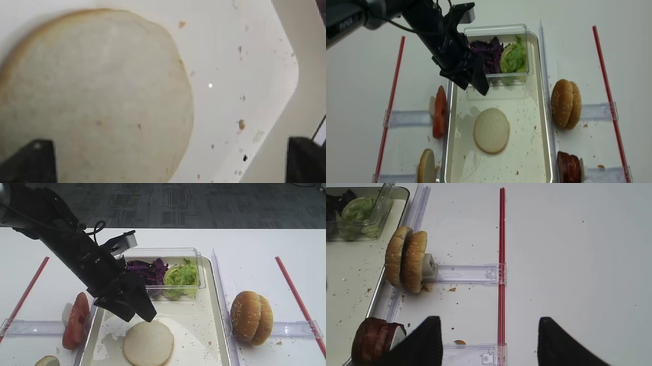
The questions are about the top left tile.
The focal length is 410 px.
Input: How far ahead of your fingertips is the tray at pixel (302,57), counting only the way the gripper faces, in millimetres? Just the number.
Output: 163
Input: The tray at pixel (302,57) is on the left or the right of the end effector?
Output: right
